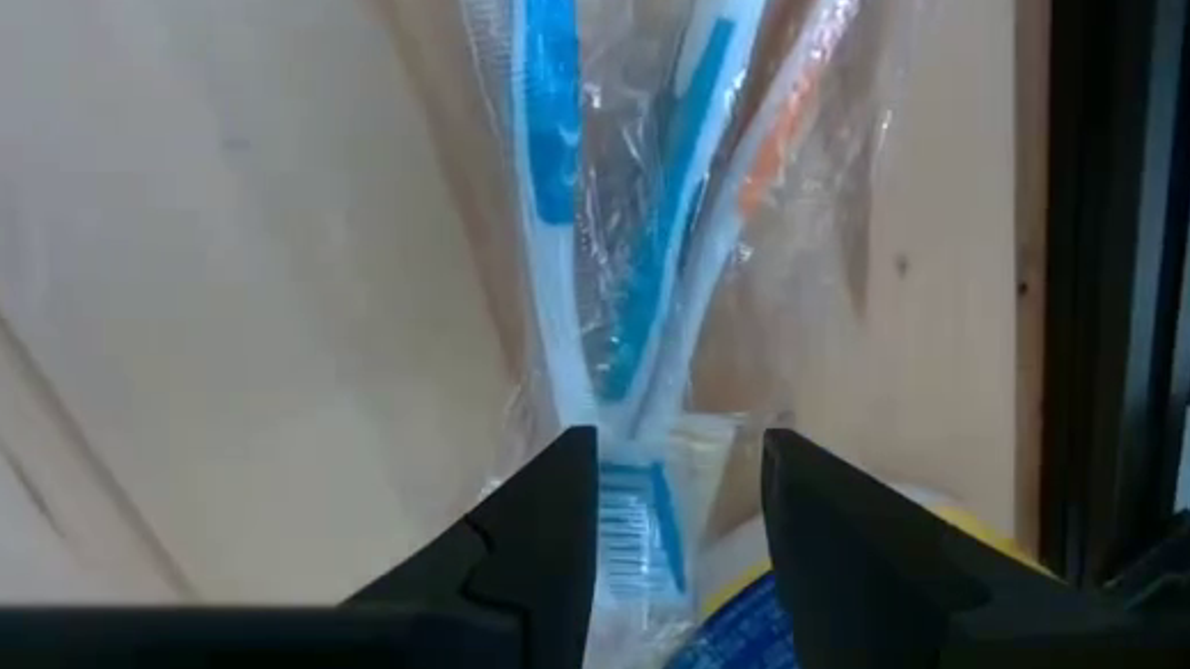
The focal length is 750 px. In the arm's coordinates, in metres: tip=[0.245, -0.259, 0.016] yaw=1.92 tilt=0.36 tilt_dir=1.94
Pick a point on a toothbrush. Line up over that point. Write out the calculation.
Toothbrush: at (755, 177)
Where the gripper would land: (629, 400)
Gap right in the image: about 0.023 m
Gap up in the image: about 0.036 m
Image right, in the arm's axes = (cos(yaw), sin(yaw)) = (cos(1.92), sin(1.92)) = (-0.342, 0.940)
Image up, in the arm's axes = (-sin(yaw), cos(yaw)) = (-0.940, -0.342)
Move = gap right * image right + gap up * image up = 0.023 * (-0.342, 0.940) + 0.036 * (-0.940, -0.342) = (-0.042, 0.009) m
New position = tip + move = (0.245, -0.259) + (-0.042, 0.009) = (0.203, -0.250) m
Distance to move = sqrt((-0.042)^2 + 0.009^2) = 0.043 m
Lined up already (within 0.02 m)? 0.043 >= 0.02, so no
